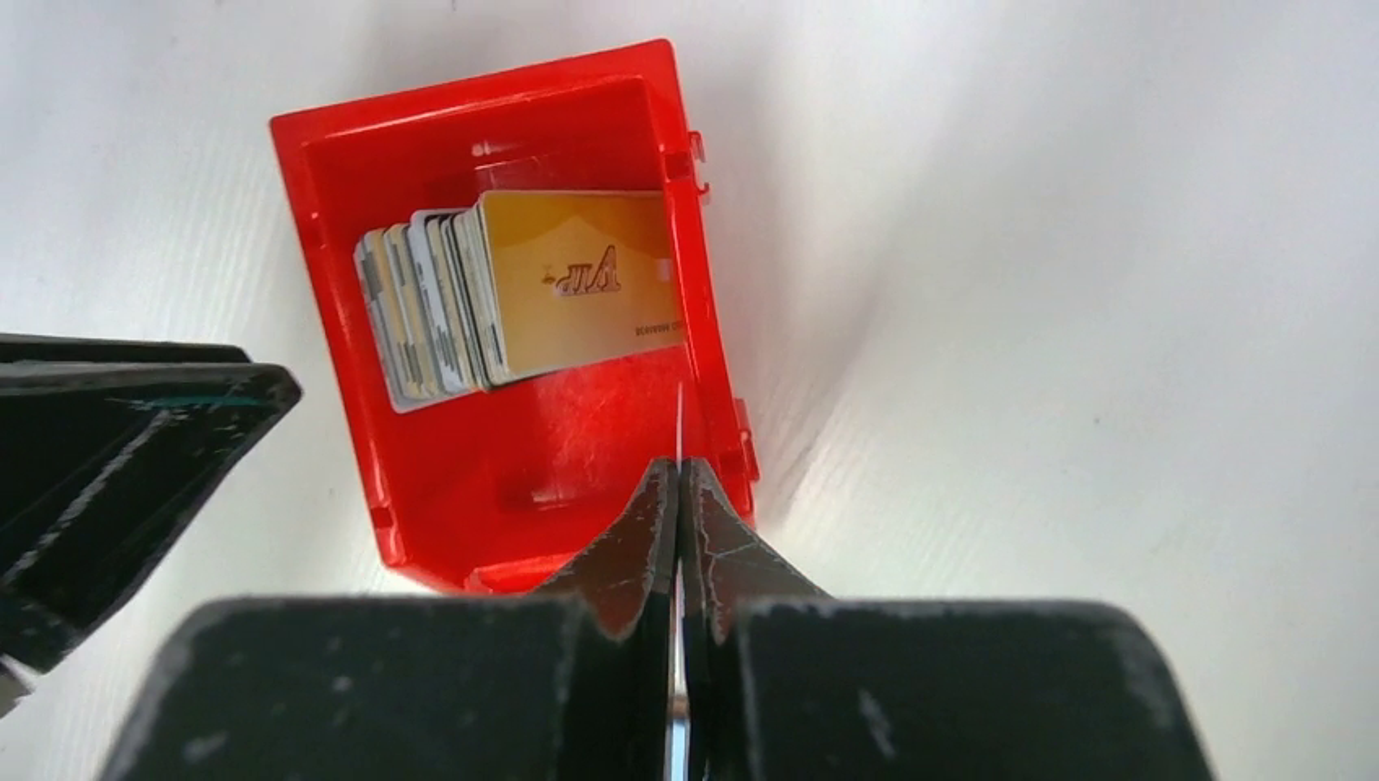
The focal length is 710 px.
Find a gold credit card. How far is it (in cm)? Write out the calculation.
Pixel: (586, 296)
Edge pixels: (568, 193), (595, 362)
Span in pixels = √((595 − 568)² + (362 − 193)²) = 171 px
Physical span ≈ 5.7 cm
Depth = focal length × physical span / span in pixels = 710 × 5.7 / 171 = 23.7 cm
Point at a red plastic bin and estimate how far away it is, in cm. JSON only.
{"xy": [500, 472], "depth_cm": 29.2}
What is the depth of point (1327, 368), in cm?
27.7
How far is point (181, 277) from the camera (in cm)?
29.0
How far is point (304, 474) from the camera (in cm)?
30.4
